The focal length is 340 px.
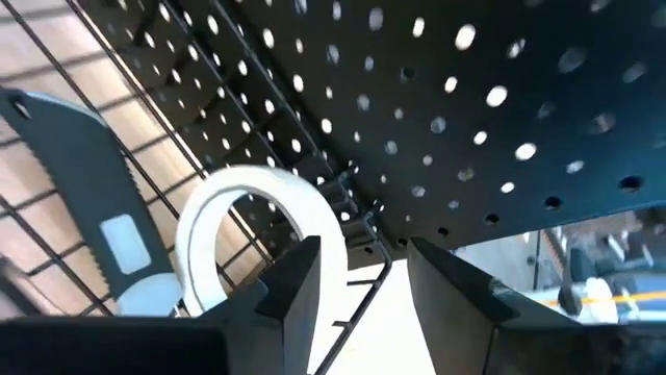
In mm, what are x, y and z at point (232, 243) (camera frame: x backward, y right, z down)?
(-271, -82, 44)

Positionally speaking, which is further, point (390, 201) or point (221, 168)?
point (221, 168)

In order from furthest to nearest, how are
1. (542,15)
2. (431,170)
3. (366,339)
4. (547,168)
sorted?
(366,339) → (431,170) → (547,168) → (542,15)

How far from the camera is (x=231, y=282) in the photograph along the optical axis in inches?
10.11

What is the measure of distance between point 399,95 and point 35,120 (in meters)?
0.17

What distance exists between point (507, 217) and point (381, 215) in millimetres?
64

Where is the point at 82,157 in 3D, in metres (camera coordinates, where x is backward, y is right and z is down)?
(-0.169, -0.128, -0.016)

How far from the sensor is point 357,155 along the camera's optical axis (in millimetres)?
178

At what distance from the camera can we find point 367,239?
19.7 cm

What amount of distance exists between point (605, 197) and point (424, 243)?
85 mm

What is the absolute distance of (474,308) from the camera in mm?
66

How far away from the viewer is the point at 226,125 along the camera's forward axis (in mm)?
212

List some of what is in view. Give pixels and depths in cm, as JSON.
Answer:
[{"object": "peg board", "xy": [437, 115], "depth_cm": 14.7}, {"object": "tape roll", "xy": [255, 234], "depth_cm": 26.9}, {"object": "utility knife", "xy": [94, 219], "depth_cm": 16.6}]

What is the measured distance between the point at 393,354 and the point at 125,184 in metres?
0.31

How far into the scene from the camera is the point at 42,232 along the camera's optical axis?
189 mm

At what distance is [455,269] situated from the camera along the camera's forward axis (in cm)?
8.0

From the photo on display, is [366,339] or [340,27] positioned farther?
[366,339]

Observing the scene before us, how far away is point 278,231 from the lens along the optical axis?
0.805 feet
